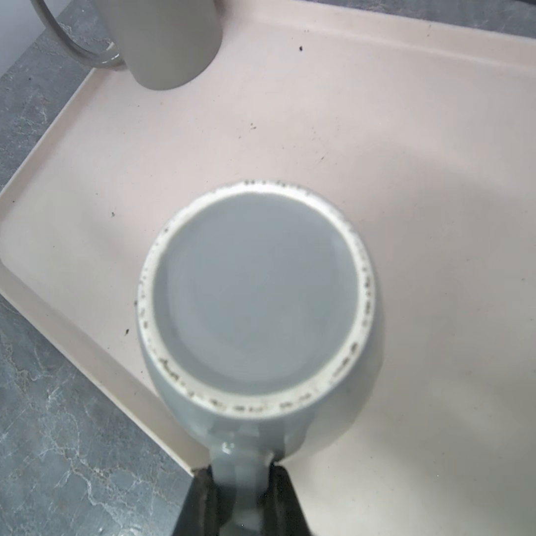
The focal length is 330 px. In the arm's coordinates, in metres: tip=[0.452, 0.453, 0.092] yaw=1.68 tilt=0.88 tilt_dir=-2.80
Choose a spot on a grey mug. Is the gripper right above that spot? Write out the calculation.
Grey mug: pixel (259, 303)
Going straight down, the gripper lands at: (236, 484)
Error right in the image ≈ 0.016 m
Error up in the image ≈ 0.036 m
Image right, in the arm's axes = (cos(yaw), sin(yaw)) = (cos(1.68), sin(1.68)) = (-0.109, 0.994)
Image up, in the arm's axes = (-sin(yaw), cos(yaw)) = (-0.994, -0.109)
Move = error right × image right + error up × image up = 0.016 × (-0.109, 0.994) + 0.036 × (-0.994, -0.109) = (-0.038, 0.012) m
Target = tip + move = (0.452, 0.453) + (-0.038, 0.012) = (0.414, 0.465) m
Length of the move = √((-0.038)² + 0.012²) = 0.040 m
Lined up (within 0.02 m)? 0.040 ≥ 0.02, so no
